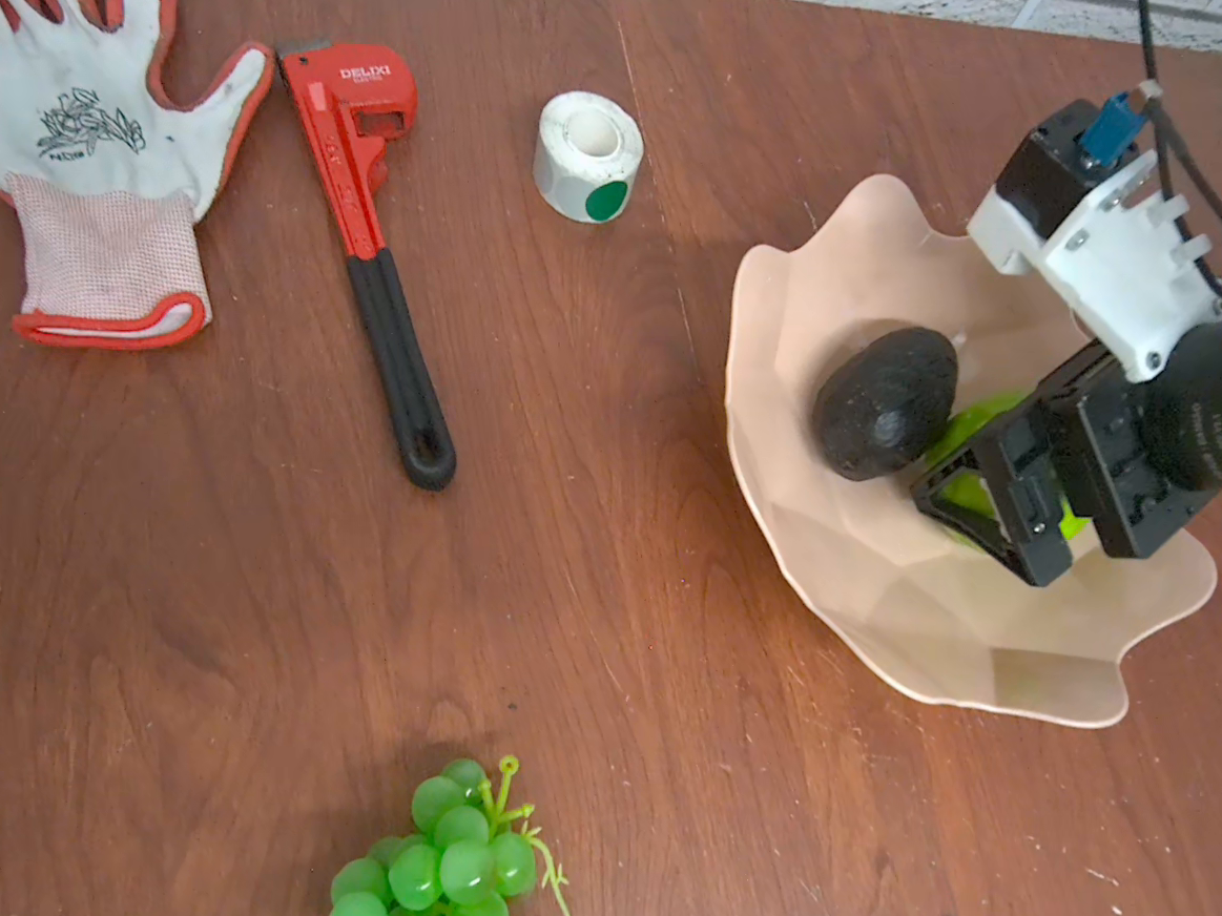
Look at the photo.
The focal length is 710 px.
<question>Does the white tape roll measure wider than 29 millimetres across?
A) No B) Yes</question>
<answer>B</answer>
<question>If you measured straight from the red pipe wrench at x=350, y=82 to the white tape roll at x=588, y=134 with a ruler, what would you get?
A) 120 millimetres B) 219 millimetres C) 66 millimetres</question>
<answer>A</answer>
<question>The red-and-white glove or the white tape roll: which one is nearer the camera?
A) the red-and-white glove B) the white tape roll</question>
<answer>A</answer>
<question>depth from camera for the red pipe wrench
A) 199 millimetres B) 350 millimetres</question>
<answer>B</answer>
